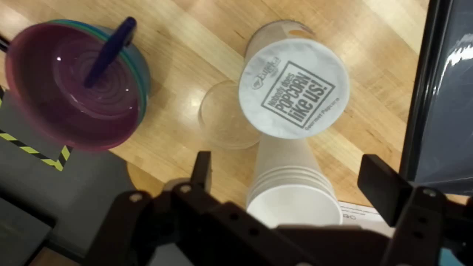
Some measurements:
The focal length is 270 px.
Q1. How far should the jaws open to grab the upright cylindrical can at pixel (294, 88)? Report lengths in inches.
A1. Around 3.0 inches across.

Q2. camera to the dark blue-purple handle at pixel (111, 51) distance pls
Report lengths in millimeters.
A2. Around 195 millimeters.

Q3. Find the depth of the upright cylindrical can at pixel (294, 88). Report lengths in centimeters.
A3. Around 18.9 centimeters.

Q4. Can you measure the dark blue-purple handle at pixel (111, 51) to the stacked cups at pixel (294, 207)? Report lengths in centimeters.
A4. Close to 18.2 centimeters.

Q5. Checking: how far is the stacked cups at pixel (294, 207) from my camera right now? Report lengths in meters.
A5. It's about 0.217 meters away.

